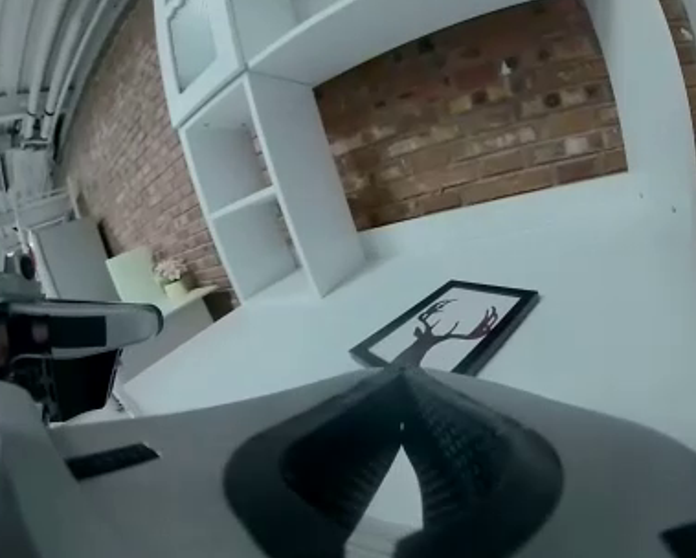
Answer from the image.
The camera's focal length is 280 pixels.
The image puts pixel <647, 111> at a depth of 23.9cm.
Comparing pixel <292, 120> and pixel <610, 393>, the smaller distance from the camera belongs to pixel <610, 393>.
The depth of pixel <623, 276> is 25.1cm.
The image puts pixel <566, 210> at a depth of 47.0cm.
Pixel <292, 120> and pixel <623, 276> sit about 68.9cm from each other.
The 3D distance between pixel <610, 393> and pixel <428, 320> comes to 22.7cm.
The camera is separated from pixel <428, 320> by 35.7cm.
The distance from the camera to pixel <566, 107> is 43.6cm.
